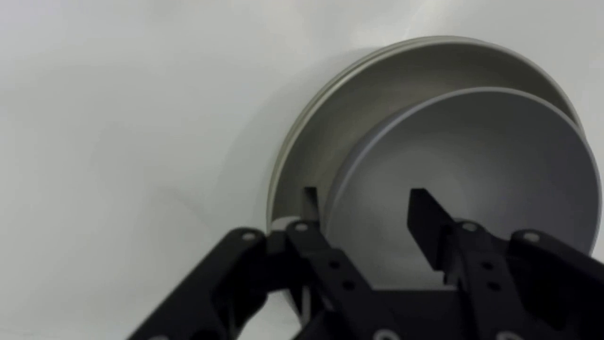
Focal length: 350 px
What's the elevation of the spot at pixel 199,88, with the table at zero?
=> 0 mm
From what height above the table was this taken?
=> 249 mm
